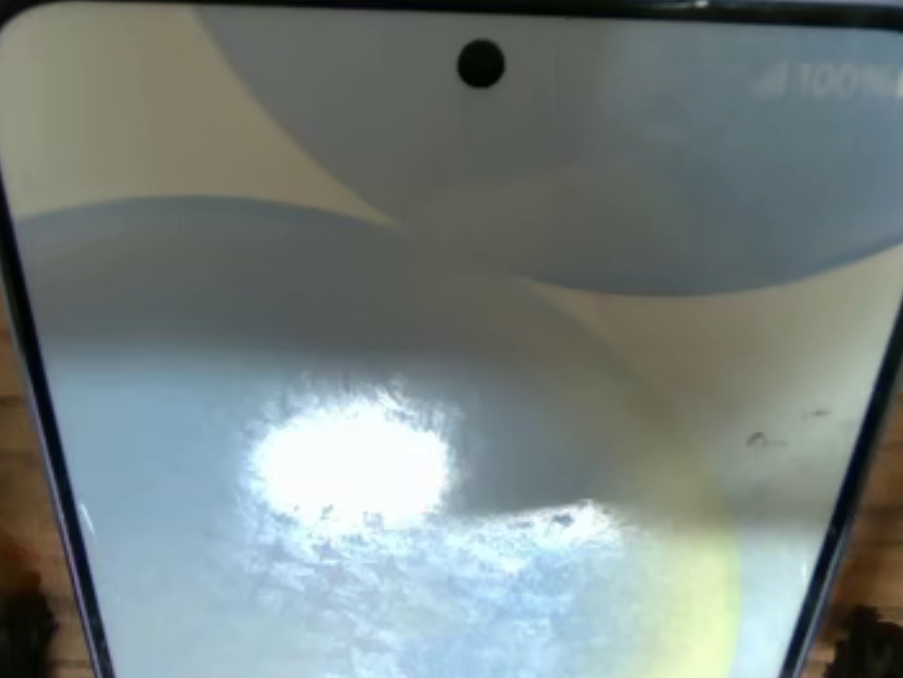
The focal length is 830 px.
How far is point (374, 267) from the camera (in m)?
0.068
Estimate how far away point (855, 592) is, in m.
0.096
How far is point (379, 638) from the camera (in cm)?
8.7
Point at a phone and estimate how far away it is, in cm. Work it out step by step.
Position in the image: (466, 246)
Edge pixels: (32, 391), (884, 415)
Size in pixels = √((884 - 32)² + (415 - 391)²) = 852 px
True size ≈ 7.6 cm
Depth = focal length × true size / size in pixels = 830 × 7.6 / 852 = 7.4 cm
